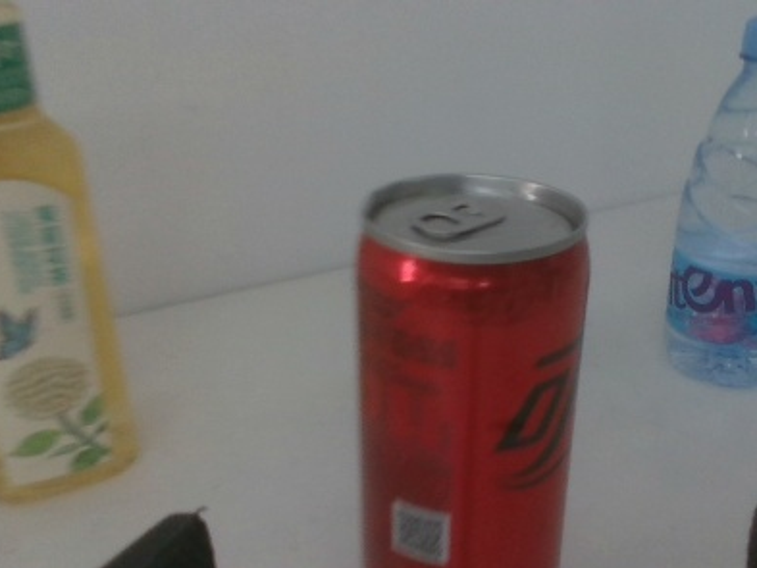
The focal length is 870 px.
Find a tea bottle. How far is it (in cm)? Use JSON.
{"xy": [10, 260], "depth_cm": 29.5}
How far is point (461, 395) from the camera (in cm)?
19.4
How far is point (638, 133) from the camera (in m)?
0.631
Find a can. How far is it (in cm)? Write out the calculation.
Position in the image: (465, 434)
Opposite edges: (363, 433), (571, 433)
Size in the image = 571 - 363 = 208 px
Actual size ≈ 5.2 cm
Distance = focal length × actual size / size in the image = 870 × 5.2 / 208 = 21.8 cm
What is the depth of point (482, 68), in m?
0.546
